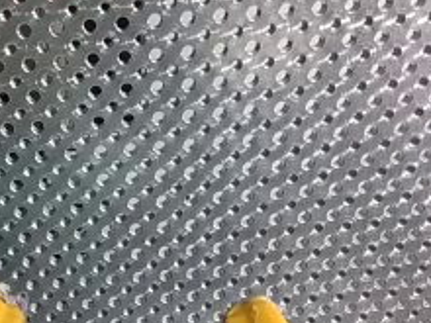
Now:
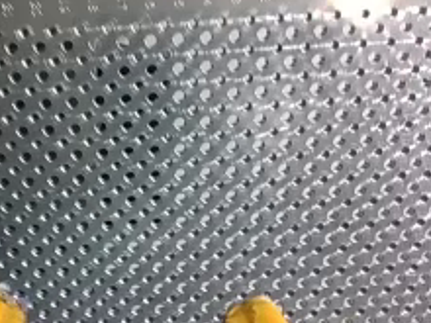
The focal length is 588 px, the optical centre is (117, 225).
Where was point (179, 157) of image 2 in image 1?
out of view
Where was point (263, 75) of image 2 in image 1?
out of view
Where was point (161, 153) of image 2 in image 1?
out of view
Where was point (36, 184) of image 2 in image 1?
out of view
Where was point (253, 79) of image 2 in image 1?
out of view
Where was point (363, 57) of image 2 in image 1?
out of view
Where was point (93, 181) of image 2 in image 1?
out of view
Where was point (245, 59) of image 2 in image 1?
out of view
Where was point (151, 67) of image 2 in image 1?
out of view
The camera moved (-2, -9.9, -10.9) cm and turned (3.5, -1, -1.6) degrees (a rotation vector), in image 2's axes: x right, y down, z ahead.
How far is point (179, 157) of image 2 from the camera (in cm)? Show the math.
Match in image 1: out of view, so can't triangulate
Depth ≈ 45.5 cm
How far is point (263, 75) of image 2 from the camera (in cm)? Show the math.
Match in image 1: out of view, so can't triangulate
Depth ≈ 43.1 cm
